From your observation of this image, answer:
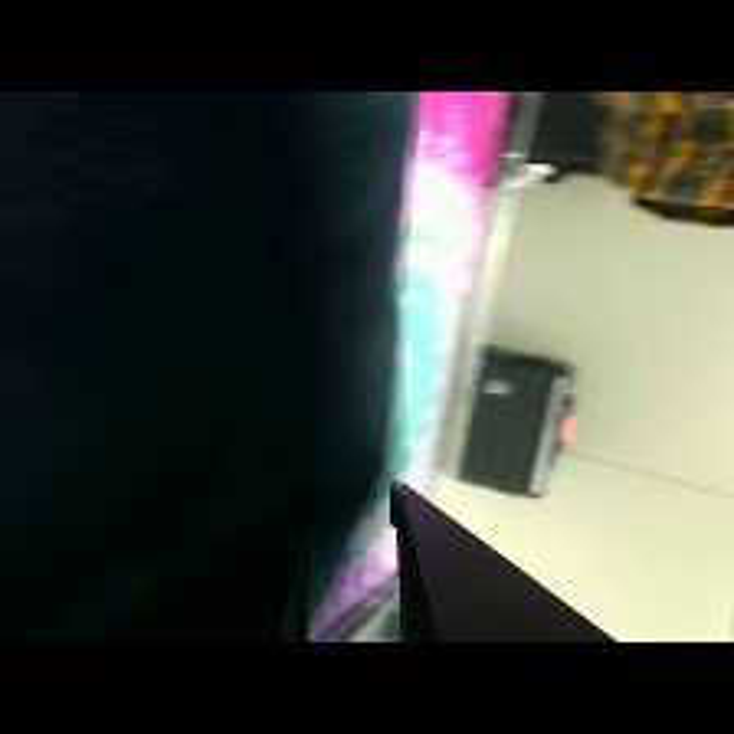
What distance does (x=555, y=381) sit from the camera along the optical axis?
0.986 m
